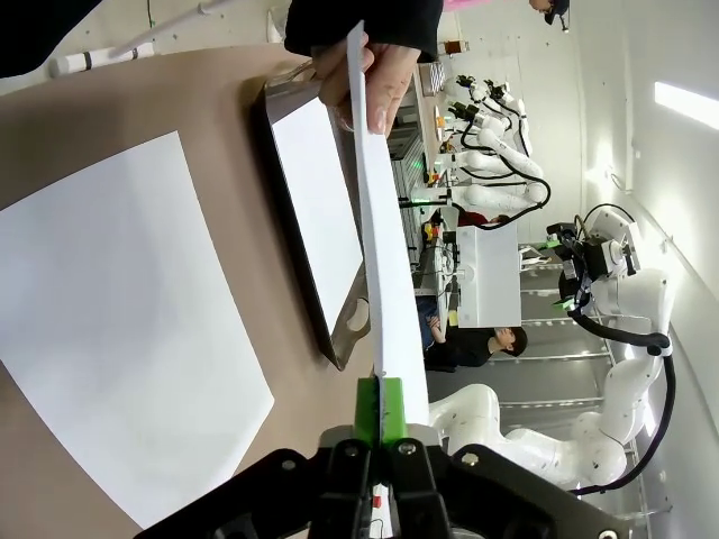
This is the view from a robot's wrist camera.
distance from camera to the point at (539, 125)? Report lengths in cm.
467.1 cm

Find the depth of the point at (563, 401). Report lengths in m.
3.459 m

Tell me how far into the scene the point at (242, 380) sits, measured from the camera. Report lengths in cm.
37.3 cm

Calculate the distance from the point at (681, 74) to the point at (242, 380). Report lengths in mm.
3621 mm

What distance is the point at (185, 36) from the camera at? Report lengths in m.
1.400 m

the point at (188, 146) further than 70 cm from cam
no

